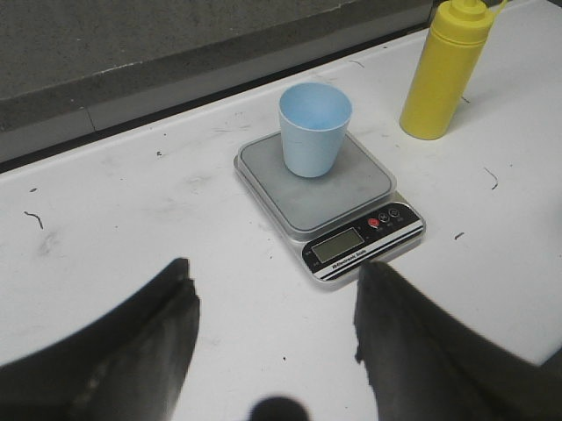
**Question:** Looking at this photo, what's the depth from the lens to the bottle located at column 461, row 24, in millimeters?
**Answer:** about 442 millimeters

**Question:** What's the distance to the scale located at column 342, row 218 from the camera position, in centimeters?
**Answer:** about 45.3 centimeters

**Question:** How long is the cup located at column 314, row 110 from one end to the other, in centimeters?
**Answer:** about 10.0 centimeters

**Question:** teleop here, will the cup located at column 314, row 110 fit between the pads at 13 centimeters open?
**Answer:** yes

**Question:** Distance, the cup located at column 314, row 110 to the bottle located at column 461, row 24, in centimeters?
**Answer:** about 17.0 centimeters

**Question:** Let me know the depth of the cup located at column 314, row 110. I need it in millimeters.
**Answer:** about 469 millimeters

